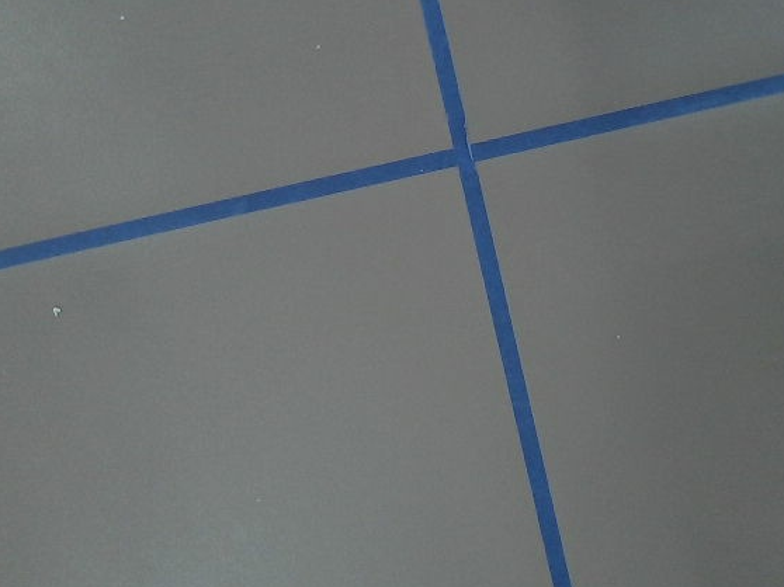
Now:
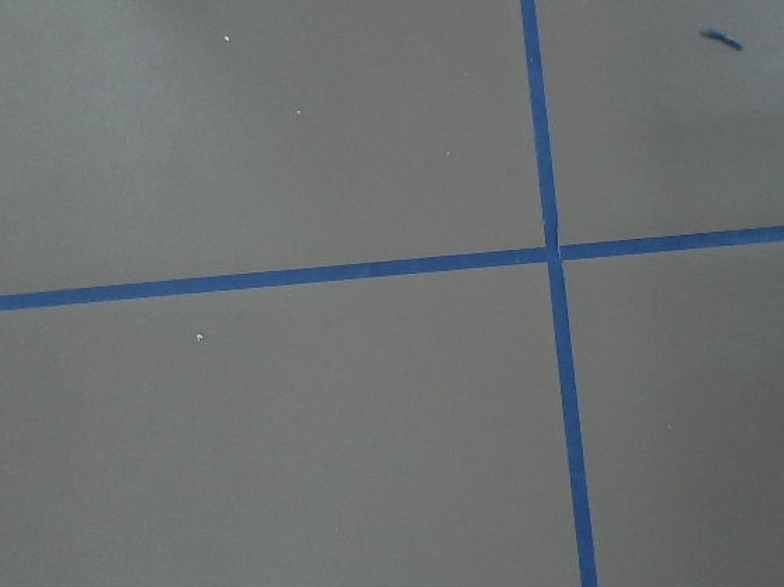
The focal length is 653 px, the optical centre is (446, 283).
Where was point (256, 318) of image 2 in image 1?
[118, 280]
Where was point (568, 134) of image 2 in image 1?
[464, 1]
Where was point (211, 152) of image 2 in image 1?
[22, 82]
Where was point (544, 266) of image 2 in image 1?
[454, 171]
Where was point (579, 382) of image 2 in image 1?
[511, 303]
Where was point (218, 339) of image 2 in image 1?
[77, 311]
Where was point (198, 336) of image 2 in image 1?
[55, 310]
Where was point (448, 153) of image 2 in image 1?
[320, 45]
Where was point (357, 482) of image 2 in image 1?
[272, 451]
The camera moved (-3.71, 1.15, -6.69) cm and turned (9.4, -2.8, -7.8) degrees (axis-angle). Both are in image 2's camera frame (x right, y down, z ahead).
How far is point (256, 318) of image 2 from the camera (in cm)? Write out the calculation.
Match in image 1: (118, 280)
Lens distortion: small
Corrected for the turn = (118, 280) rotated by (-9.4, 2.8, 7.8) degrees = (151, 345)
Disparity in x = 151 - 256 = -105 px
Pixels from centre = 151 - 446 = -295 px
Depth = (focal length * move right - pixels from centre * move ahead) / disparity = (653 * (-3.71) - (-295) * (-6.69)) / (-105) = (-2422.63 - 1973.55) / (-105) = -4396.18 / (-105) = 41.9 cm
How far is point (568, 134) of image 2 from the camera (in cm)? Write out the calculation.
Match in image 1: (464, 1)
Lens distortion: small
Corrected for the turn = (464, 1) rotated by (-9.4, 2.8, 7.8) degrees = (523, 126)
Disparity in x = 523 - 568 = -45 px
Pixels from centre = 523 - 446 = 77 px
Depth = (focal length * move right - pixels from centre * move ahead) / disparity = (653 * (-3.71) - 77 * (-6.69)) / (-45) = (-2422.63 - (-515.13)) / (-45) = -1907.5 / (-45) = 42.4 cm
